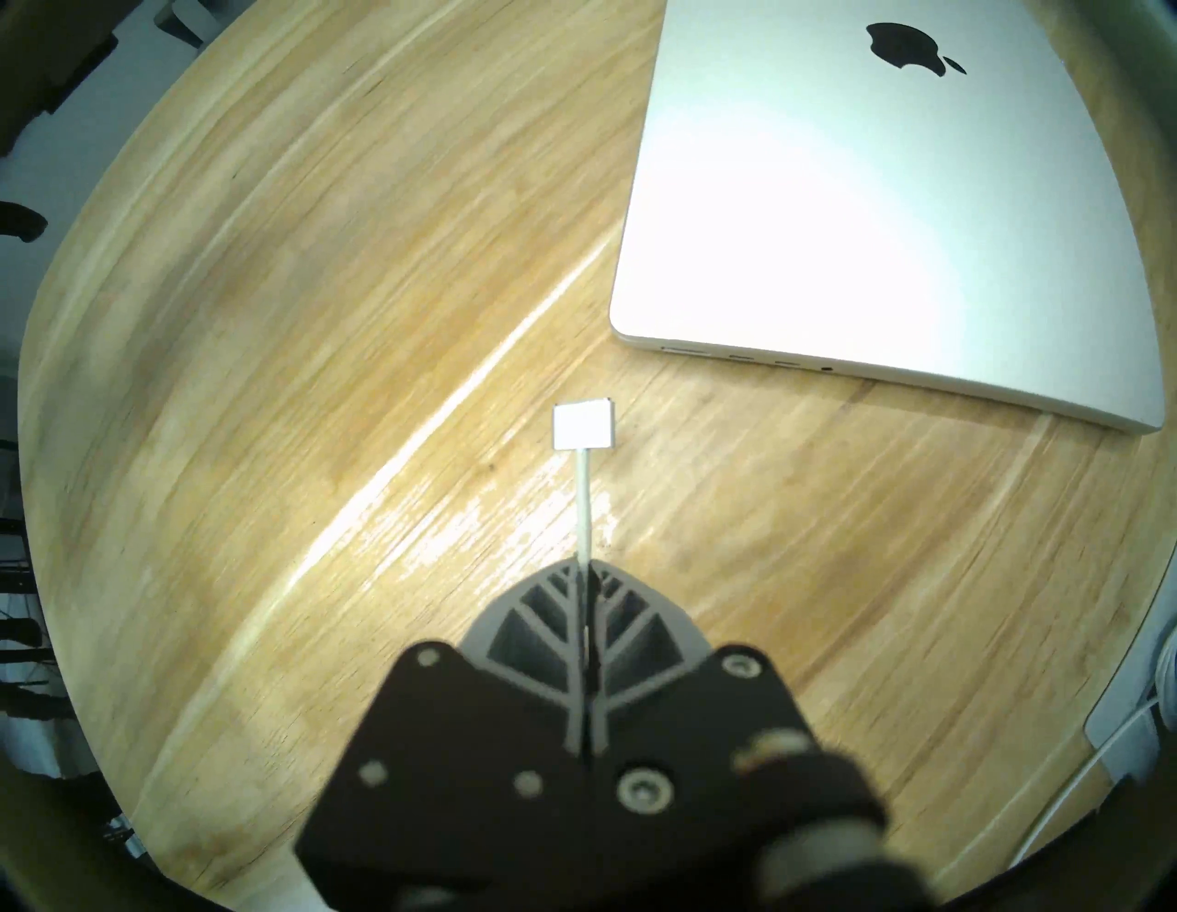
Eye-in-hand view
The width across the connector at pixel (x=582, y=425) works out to 18 millimeters.
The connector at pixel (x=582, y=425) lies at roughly 120 millimeters from the camera.
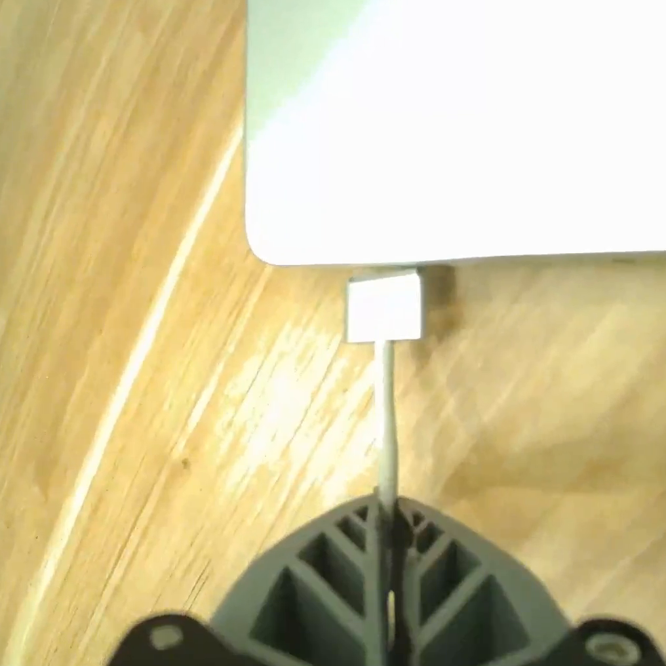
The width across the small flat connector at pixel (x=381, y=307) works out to 15 millimeters.
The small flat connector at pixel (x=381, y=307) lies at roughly 122 millimeters from the camera.
